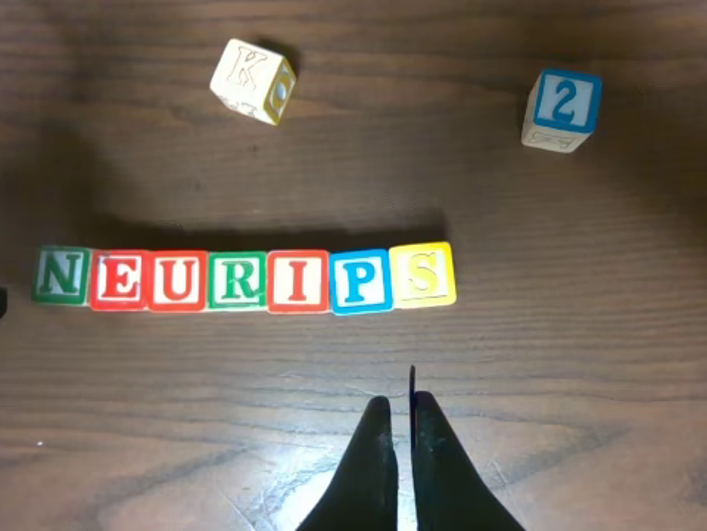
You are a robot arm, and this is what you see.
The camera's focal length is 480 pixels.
Someone behind the camera is looking at the yellow-faced cube at (421, 260). Which way should they turn their head to see the green cube at (62, 270), right or left? -> left
Would pulling the green cube at (62, 270) toward the blue-edged cube at (360, 270) mean dragging it to the left in the image? -> no
